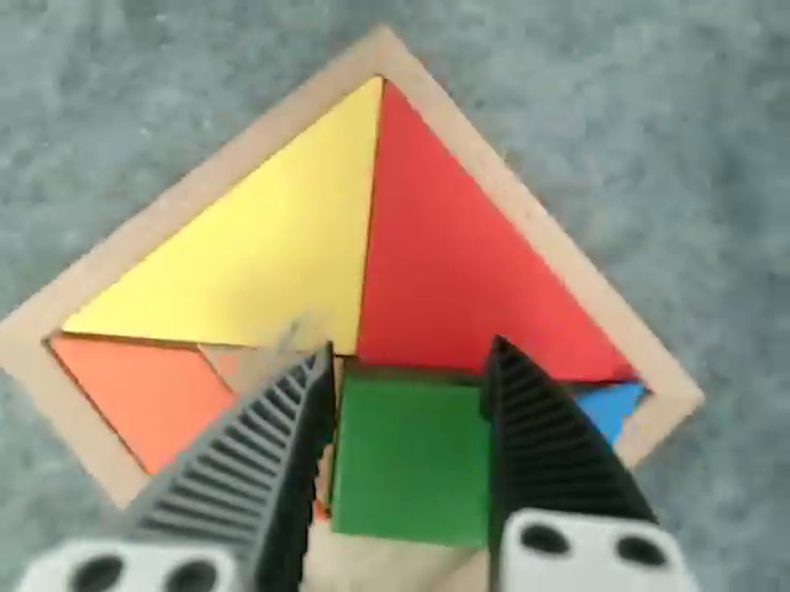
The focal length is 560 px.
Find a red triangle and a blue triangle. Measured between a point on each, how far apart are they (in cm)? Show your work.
Red triangle: pixel (453, 278), depth: about 13.2 cm
Blue triangle: pixel (607, 406), depth: about 12.8 cm
Difference across the image: about 4.6 cm
Depth difference = 13.2 - 12.8 = 0.4 cm
Total distance = sqrt(difference across the image^2 + depth difference^2) = sqrt(4.6^2 + 0.4^2) = 4.6 cm
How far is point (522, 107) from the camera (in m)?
0.146
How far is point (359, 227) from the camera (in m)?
0.132
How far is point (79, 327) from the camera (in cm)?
12.8
